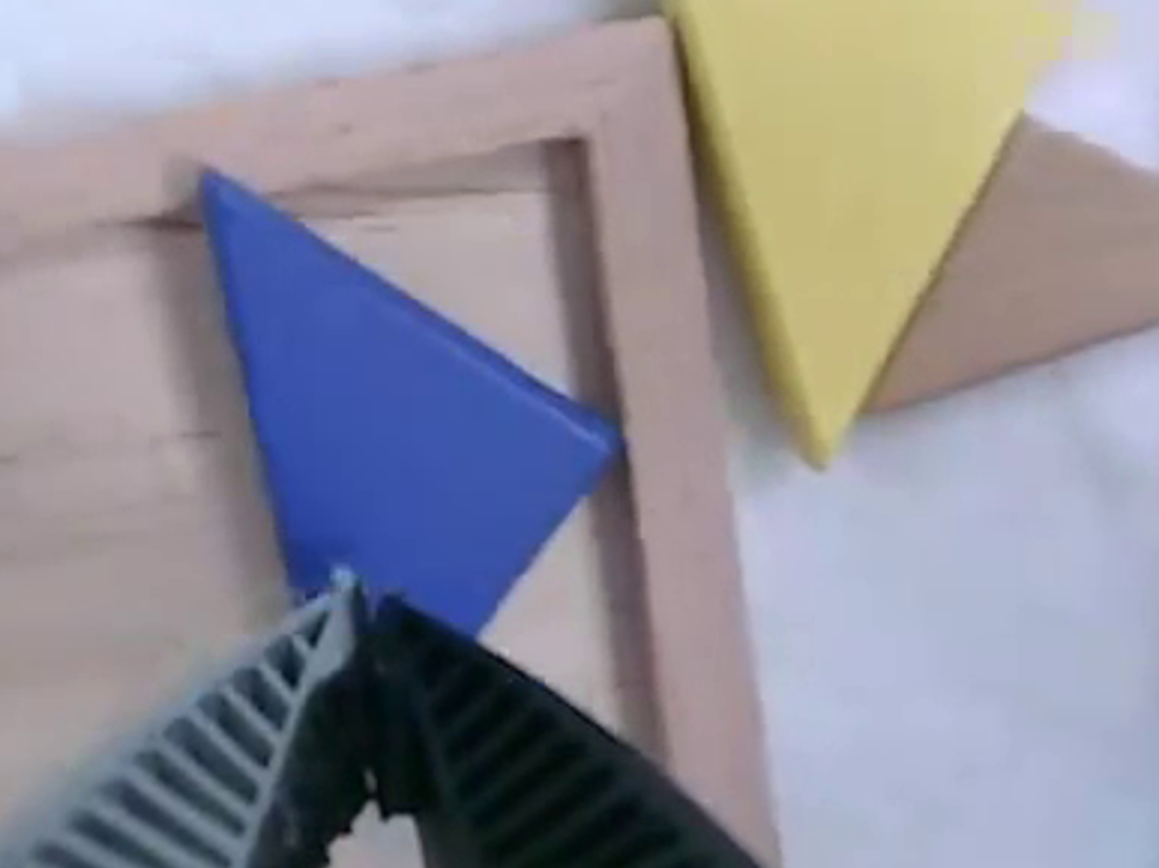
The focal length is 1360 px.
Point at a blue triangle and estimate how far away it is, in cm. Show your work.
Position in the image: (426, 462)
Edge pixels: (276, 521), (417, 303)
Apparent size = √((417 − 276)² + (521 − 303)²) = 260 px
Real size ≈ 2.5 cm
Distance from the camera = focal length × real size ÷ apparent size = 1360 × 2.5 ÷ 260 = 13.1 cm
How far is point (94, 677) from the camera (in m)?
0.14
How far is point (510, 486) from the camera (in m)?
0.13
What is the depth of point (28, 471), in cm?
13.0
